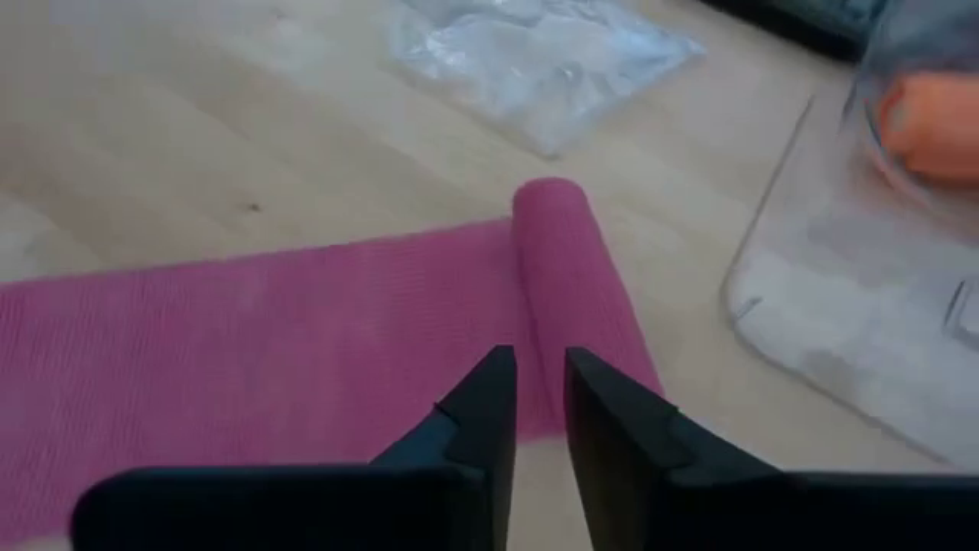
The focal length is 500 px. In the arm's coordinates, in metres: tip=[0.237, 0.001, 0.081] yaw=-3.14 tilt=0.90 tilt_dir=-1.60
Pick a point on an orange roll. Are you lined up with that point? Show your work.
Orange roll: pixel (926, 123)
Where the gripper would land if it went straight down: (511, 448)
Error right in the picture ≈ 0.226 m
Error up in the picture ≈ 0.169 m
Picture right, in the arm's axes = (cos(yaw), sin(yaw)) = (cos(-3.14), sin(-3.14)) = (-1.000, -0.002)
Picture up, in the arm's axes = (-sin(yaw), cos(yaw)) = (0.002, -1.000)
Move = error right * picture right + error up * picture up = 0.226 * (-1.000, -0.002) + 0.169 * (0.002, -1.000) = (-0.226, -0.169) m
Goal = tip + move = (0.237, 0.001) + (-0.226, -0.169) = (0.011, -0.168) m
Distance to move = sqrt((-0.226)^2 + (-0.169)^2) = 0.282 m
Lined up (within 0.02 m)? 0.282 >= 0.02, so no
